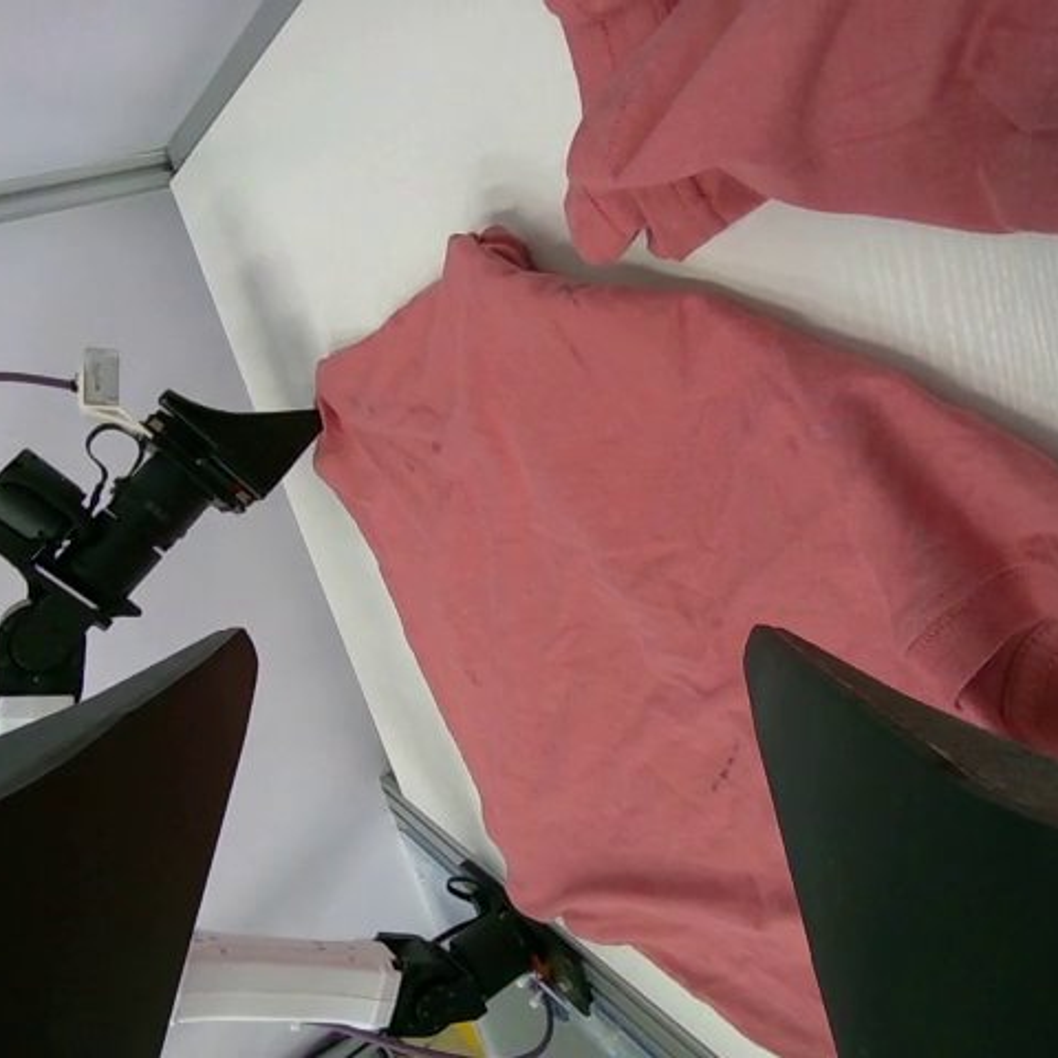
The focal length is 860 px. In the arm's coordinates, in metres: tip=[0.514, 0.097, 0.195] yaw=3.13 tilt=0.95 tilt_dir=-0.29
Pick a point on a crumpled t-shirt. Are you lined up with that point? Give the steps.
Crumpled t-shirt: pixel (854, 111)
Where the gripper would land if lowered vertically: (1030, 365)
Gap right in the image ≈ -0.051 m
Gap up in the image ≈ 0.059 m
Image right, in the arm's axes = (cos(yaw), sin(yaw)) = (cos(3.13), sin(3.13)) = (-1.000, 0.012)
Image up, in the arm's axes = (-sin(yaw), cos(yaw)) = (-0.012, -1.000)
Move = gap right × image right + gap up × image up = -0.051 × (-1.000, 0.012) + 0.059 × (-0.012, -1.000) = (0.050, -0.060) m
New position = tip + move = (0.514, 0.097) + (0.050, -0.060) = (0.564, 0.037) m
Length of the move = √(0.050² + (-0.060)²) = 0.078 m
Lined up (within 0.02 m)? 0.078 ≥ 0.02, so no
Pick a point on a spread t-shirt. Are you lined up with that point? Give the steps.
Spread t-shirt: pixel (679, 571)
Where the gripper would land if lowered vertically: (1030, 365)
Gap right in the image ≈ -0.101 m
Gap up in the image ≈ -0.136 m
Image right, in the arm's axes = (cos(yaw), sin(yaw)) = (cos(3.13), sin(3.13)) = (-1.000, 0.012)
Image up, in the arm's axes = (-sin(yaw), cos(yaw)) = (-0.012, -1.000)
Move = gap right × image right + gap up × image up = -0.101 × (-1.000, 0.012) + (-0.136) × (-0.012, -1.000) = (0.103, 0.135) m
New position = tip + move = (0.514, 0.097) + (0.103, 0.135) = (0.617, 0.232) m
Length of the move = √(0.103² + 0.135²) = 0.170 m
Lined up (within 0.02 m)? 0.170 ≥ 0.02, so no
